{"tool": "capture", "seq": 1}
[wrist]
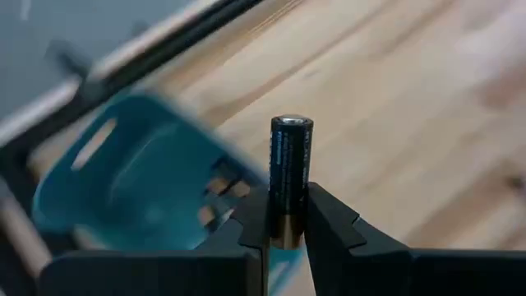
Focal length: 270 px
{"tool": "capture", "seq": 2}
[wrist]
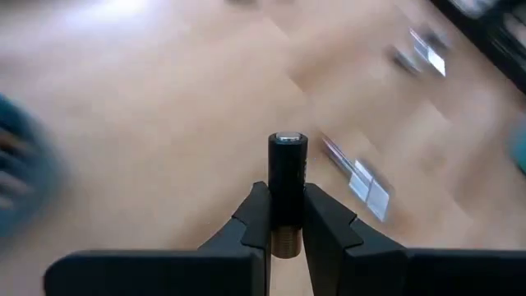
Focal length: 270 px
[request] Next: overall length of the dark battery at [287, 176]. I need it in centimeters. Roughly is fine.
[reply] 5 cm.
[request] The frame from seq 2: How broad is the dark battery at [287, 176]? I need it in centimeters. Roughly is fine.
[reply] 1 cm.
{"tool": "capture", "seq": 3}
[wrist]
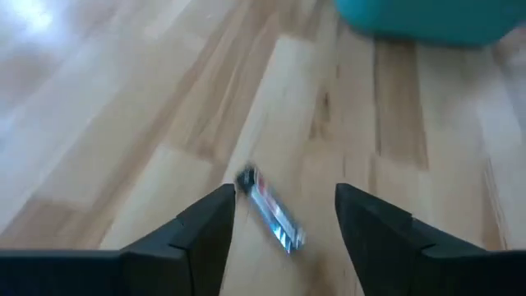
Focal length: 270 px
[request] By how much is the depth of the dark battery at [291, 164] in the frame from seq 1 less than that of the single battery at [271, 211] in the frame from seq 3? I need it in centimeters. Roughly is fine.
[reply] 6 cm.
